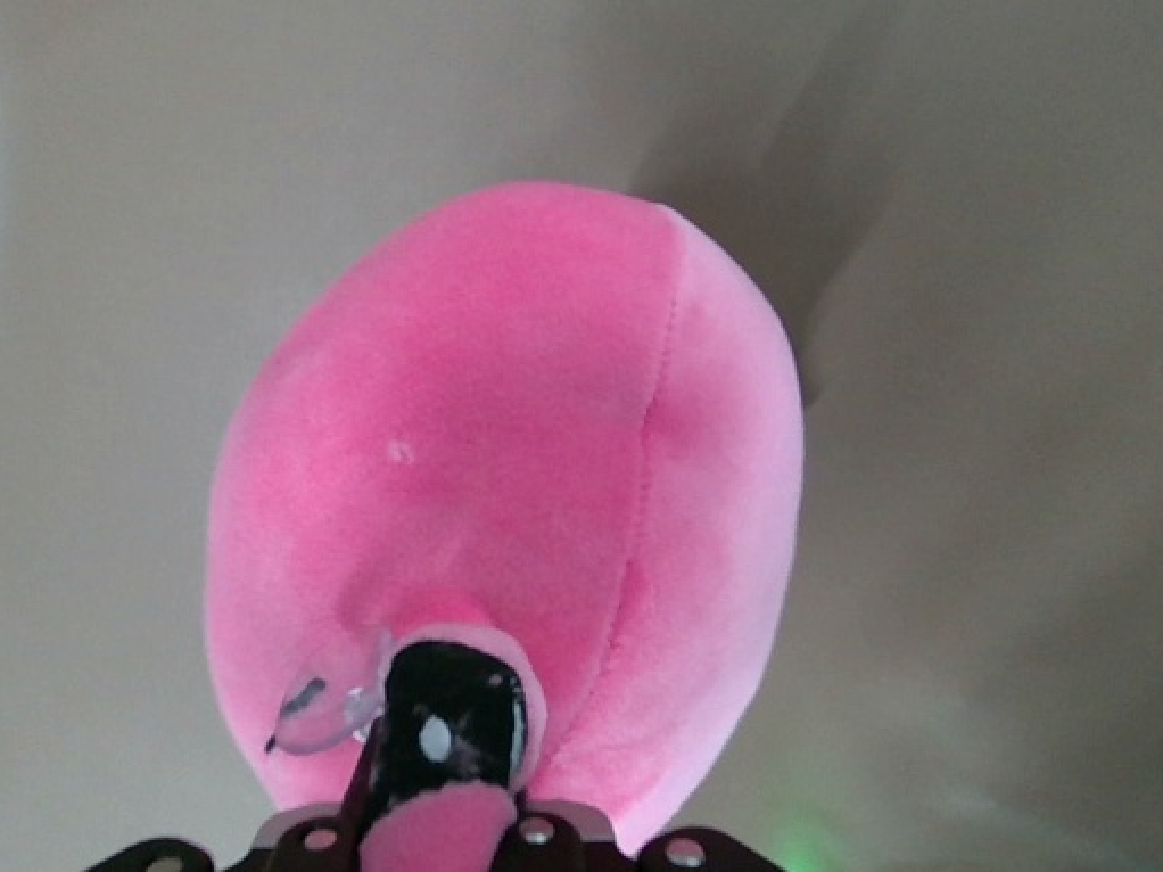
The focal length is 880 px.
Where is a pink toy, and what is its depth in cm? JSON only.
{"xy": [522, 447], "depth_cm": 16.4}
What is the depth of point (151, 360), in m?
0.577
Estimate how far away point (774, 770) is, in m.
0.744
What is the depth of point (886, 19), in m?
0.409
